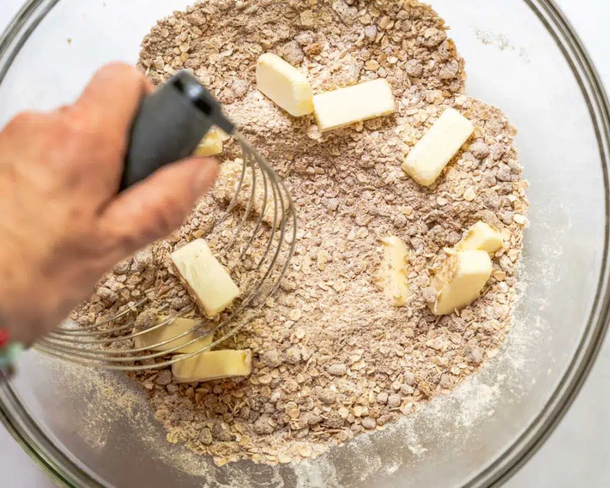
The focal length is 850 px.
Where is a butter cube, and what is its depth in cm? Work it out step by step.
Position in the image: (212, 366)
Opposite edges: (171, 371), (251, 360)
Size in the image = √((251 - 171)² + (371 - 360)²) = 81 px
Actual size ≈ 3.4 cm
Depth = focal length × actual size / size in the image = 850 × 3.4 / 81 = 35.7 cm
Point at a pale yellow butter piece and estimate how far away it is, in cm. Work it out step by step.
Position in the image: (354, 104)
Opposite edges: (315, 114), (392, 95)
Size in the image = √((392 - 315)² + (114 - 95)²) = 79 px
Actual size ≈ 3.4 cm
Depth = focal length × actual size / size in the image = 850 × 3.4 / 79 = 36.6 cm
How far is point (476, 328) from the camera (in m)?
0.364
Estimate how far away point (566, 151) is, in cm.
37.1
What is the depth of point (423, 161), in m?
0.361
